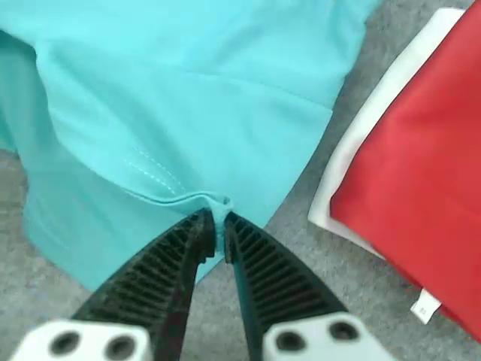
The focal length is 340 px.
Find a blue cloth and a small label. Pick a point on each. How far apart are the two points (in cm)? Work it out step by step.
Blue cloth: pixel (149, 112), depth ≈ 17.8 cm
Small label: pixel (426, 304), depth ≈ 18.9 cm
Gap in the image plane ≈ 18.2 cm
Depth gap = 18.9 - 17.8 = 1.1 cm
Straight-line distance = sqrt(gap in the image plane^2 + depth gap^2) = sqrt(18.2^2 + 1.1^2) = 18.2 cm
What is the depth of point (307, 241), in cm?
22.2
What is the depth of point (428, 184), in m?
0.181
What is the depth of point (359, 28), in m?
0.182
